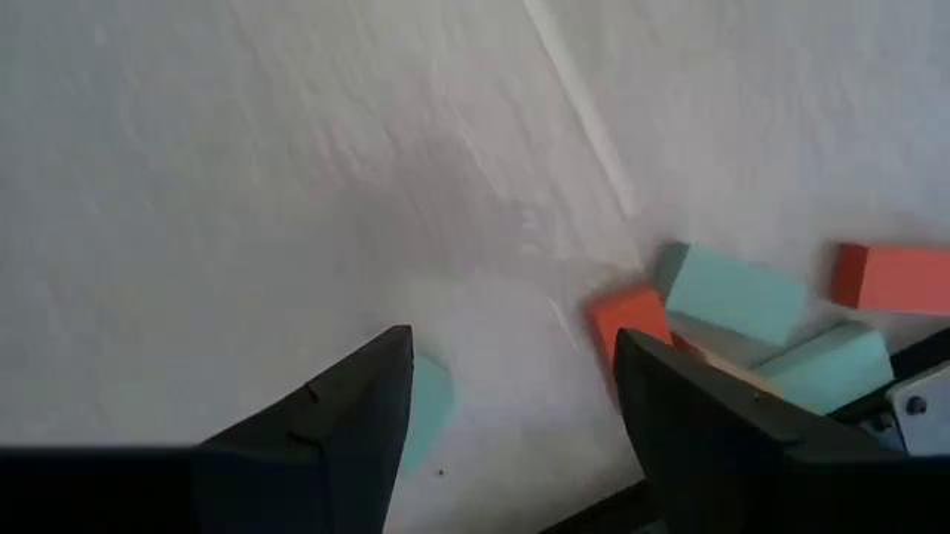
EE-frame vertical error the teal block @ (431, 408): 8.6 cm down.
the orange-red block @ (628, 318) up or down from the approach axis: Down.
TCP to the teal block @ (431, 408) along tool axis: 9.1 cm.
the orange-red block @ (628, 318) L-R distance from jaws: 5.8 cm right.
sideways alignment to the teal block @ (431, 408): 3.0 cm left.
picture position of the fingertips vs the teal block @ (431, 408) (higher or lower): Higher.
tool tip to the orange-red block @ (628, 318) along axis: 9.5 cm.
